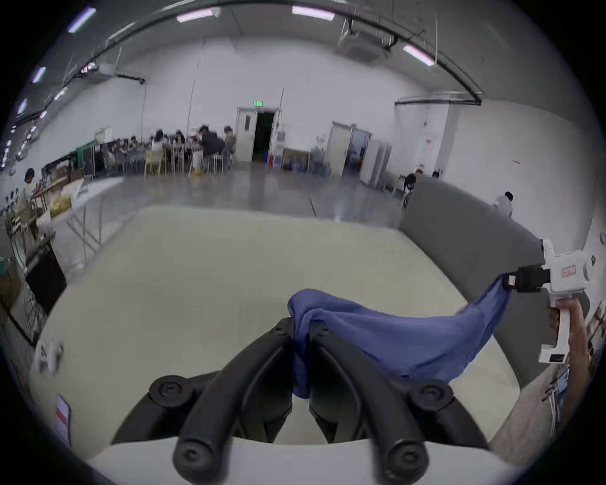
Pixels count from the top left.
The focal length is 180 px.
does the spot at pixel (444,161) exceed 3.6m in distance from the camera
yes

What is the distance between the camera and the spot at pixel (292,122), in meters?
5.72m

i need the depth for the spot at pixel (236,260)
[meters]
0.70m

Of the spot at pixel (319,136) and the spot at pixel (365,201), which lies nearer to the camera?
the spot at pixel (365,201)

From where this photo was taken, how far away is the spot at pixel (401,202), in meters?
5.42m

